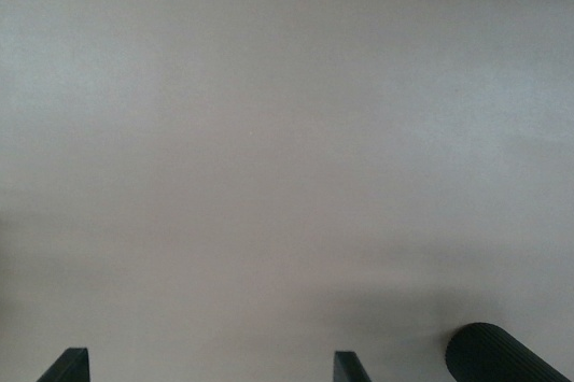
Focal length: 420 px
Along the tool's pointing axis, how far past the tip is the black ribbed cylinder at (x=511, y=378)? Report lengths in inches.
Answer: Approximately 10.7 inches.
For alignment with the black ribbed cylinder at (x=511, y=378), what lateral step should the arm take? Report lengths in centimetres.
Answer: I'd say 31.0 centimetres right.
